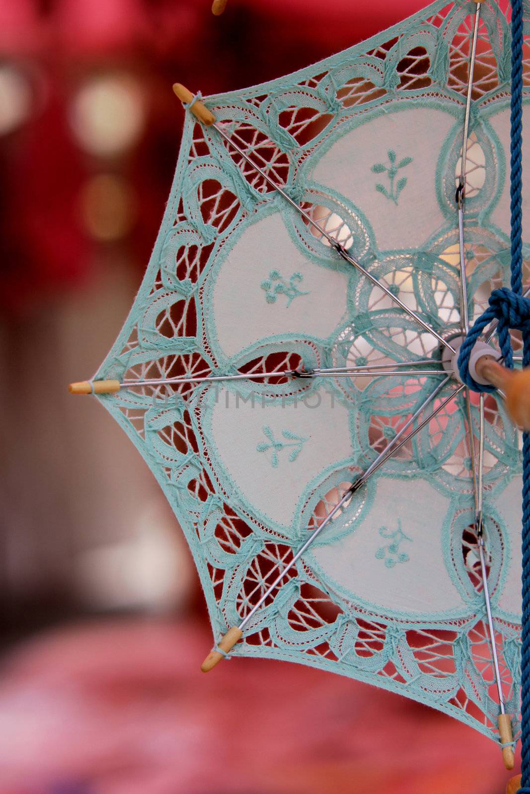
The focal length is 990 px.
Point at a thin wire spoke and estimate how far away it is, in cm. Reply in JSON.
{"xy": [289, 374], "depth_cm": 50.9}
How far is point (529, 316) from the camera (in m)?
0.407
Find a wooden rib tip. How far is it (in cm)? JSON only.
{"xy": [506, 740], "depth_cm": 48.1}
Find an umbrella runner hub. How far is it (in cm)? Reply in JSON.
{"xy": [474, 360], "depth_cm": 43.8}
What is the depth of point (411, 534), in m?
0.518
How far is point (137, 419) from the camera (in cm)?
51.0
